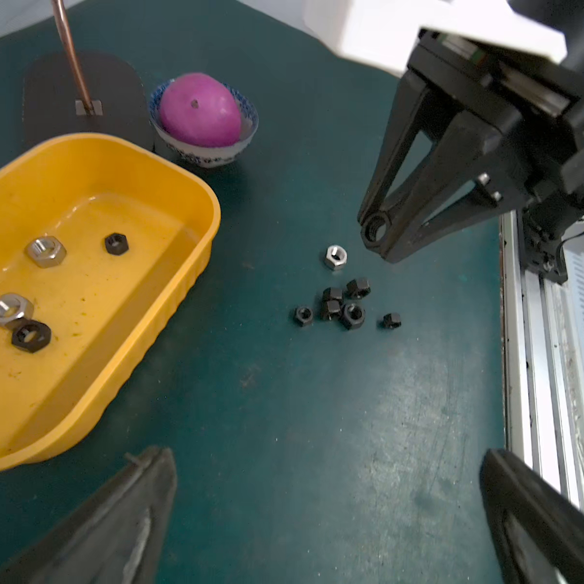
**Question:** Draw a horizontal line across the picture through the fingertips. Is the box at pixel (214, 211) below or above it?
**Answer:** The box at pixel (214, 211) appears above the fingertips in the picture.

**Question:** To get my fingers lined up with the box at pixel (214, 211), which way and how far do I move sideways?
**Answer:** 10 cm left, roughly.

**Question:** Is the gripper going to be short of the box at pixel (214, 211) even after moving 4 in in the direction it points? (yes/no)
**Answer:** yes

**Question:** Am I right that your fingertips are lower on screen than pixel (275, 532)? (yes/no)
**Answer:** No.

